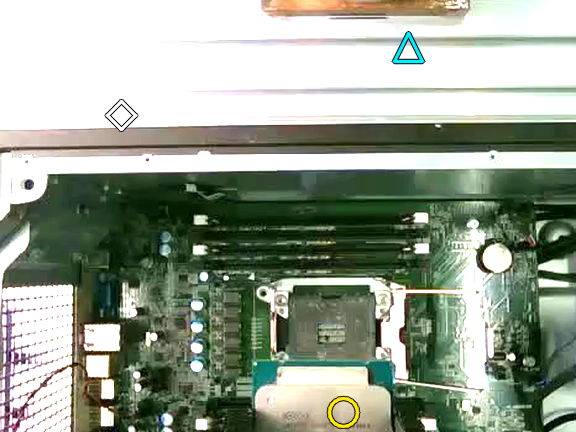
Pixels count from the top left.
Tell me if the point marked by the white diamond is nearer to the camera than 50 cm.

yes

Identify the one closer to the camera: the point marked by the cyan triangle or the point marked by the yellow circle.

the point marked by the yellow circle

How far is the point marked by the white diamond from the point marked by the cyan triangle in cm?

21.9 cm

